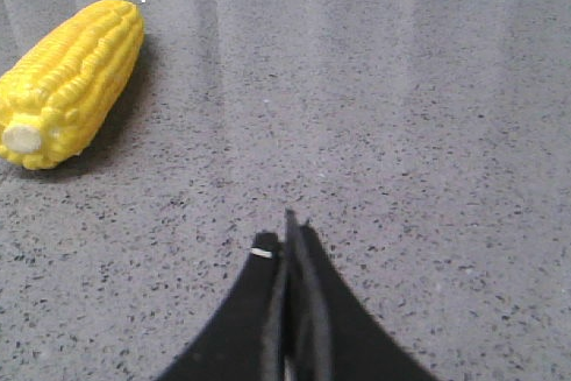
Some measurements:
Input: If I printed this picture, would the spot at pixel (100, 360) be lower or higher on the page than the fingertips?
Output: The spot at pixel (100, 360) is lower in the picture.
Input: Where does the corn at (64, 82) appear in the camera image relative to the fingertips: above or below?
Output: The corn at (64, 82) appears above the fingertips in the camera image.
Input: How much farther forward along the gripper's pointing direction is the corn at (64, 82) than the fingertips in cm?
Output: Still 15.4 cm.
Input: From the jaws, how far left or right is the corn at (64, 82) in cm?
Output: That's 10.2 cm to the left.
